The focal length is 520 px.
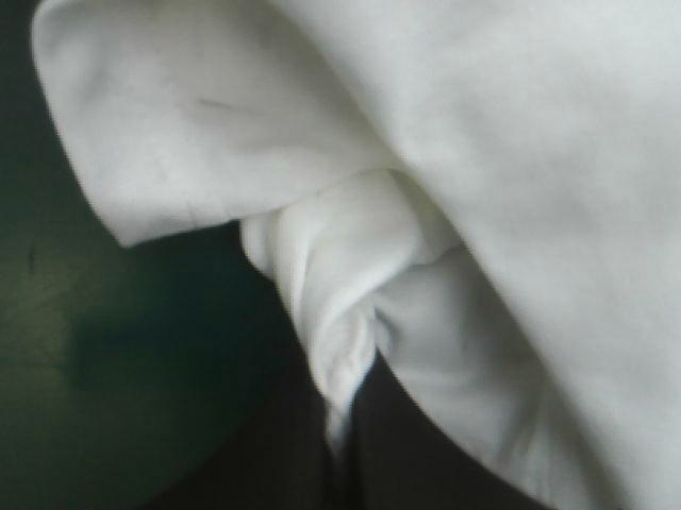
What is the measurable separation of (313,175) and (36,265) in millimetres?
59

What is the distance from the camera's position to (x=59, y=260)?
108 millimetres

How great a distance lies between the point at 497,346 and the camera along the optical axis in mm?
116

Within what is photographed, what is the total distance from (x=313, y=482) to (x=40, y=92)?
0.089 m

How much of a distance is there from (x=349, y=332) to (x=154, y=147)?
53mm

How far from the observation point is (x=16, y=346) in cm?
10.9

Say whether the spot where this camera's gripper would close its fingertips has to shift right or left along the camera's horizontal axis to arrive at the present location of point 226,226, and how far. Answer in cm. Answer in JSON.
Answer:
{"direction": "left", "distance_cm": 2.5}

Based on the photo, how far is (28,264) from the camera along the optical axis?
0.107 metres

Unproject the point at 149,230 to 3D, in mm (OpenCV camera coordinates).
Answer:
(-37, 0, 105)

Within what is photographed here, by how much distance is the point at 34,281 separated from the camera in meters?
0.108

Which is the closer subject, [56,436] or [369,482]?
[369,482]

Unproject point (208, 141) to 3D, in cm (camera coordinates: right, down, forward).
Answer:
(-2.6, -1.7, 10.5)

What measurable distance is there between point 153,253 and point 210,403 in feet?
0.116

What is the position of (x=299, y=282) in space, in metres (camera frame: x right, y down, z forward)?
(-0.007, 0.010, 0.101)

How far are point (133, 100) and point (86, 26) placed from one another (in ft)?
0.052

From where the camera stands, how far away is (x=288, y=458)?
0.227ft

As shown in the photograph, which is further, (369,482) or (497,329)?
(497,329)

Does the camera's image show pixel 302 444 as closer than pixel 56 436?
Yes

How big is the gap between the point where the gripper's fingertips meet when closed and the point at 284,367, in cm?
1.3

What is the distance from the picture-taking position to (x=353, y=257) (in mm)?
103

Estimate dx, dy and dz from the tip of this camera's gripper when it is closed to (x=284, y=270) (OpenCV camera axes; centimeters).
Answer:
(-1.2, -2.3, -1.8)

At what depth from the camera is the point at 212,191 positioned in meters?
0.104

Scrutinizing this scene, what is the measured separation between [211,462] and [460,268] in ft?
0.217

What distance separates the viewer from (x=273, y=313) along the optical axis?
11.6cm
